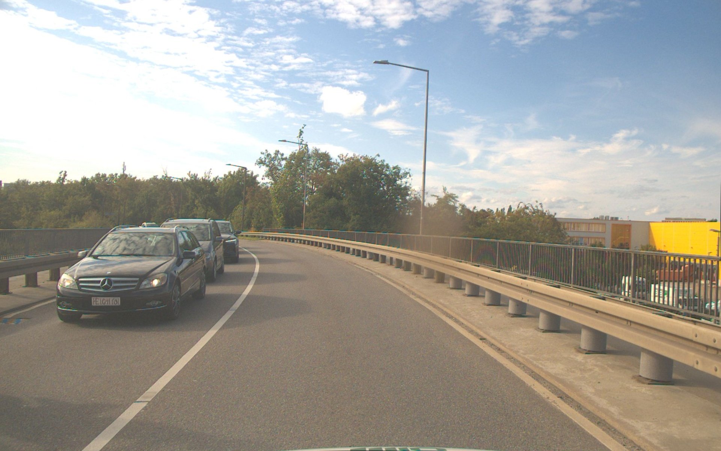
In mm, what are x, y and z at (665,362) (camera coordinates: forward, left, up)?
(5534, -2733, -1225)

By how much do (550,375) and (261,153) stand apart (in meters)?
64.5

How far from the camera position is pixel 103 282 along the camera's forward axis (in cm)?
899

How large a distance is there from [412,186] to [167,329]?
5116 cm

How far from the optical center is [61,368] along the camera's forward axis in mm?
6541

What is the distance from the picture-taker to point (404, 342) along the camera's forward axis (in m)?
7.95

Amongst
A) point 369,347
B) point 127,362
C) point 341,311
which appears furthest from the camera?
point 341,311

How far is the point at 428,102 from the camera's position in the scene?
1131 inches

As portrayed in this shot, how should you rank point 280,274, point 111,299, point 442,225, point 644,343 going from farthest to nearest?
point 442,225, point 280,274, point 111,299, point 644,343

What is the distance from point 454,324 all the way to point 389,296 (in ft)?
12.1

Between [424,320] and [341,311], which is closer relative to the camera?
[424,320]

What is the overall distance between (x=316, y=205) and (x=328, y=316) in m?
48.4

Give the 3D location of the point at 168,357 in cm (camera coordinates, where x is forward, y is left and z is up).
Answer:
(701, 229, -150)

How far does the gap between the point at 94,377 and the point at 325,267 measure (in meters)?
15.7

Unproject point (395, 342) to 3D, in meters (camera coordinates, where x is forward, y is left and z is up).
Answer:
(7.92, -0.38, -1.50)

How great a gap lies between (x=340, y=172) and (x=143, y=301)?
159ft

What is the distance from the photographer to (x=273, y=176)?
6810 centimetres

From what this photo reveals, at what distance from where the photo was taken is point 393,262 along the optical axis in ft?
70.7

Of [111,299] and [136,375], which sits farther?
[111,299]

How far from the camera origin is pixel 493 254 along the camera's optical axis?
62.5ft

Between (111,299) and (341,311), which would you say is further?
(341,311)

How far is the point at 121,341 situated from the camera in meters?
7.97

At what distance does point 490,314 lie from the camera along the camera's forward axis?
32.0 ft
